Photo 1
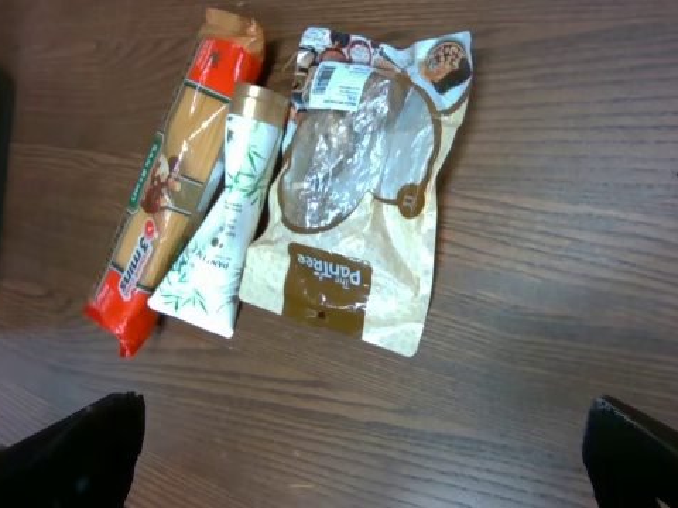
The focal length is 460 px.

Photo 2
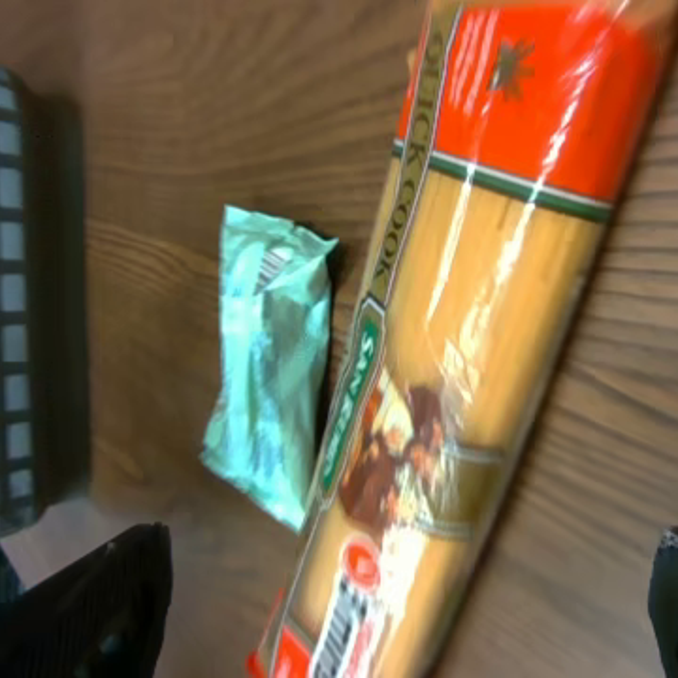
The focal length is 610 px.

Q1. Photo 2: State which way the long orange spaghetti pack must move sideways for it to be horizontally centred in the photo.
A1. left

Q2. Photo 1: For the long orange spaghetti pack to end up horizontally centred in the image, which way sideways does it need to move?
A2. right

